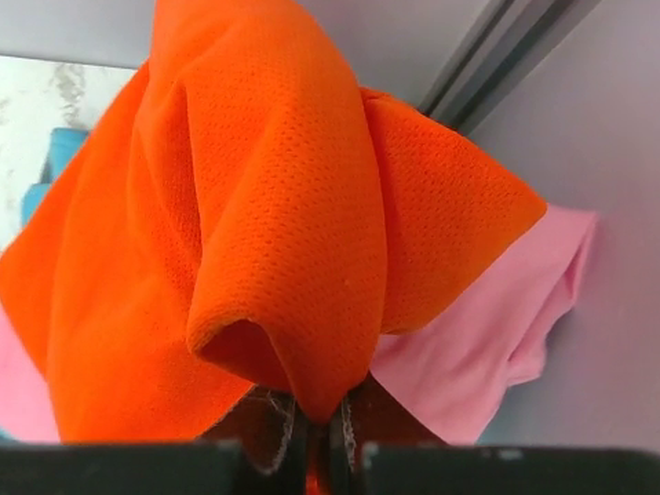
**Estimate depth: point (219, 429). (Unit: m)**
0.083 metres

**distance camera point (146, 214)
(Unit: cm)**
15.2 centimetres

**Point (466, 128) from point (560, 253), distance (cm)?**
16.7 centimetres

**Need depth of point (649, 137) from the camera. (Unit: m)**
0.187 metres

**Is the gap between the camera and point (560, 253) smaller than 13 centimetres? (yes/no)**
no

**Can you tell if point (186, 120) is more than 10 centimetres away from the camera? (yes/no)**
yes

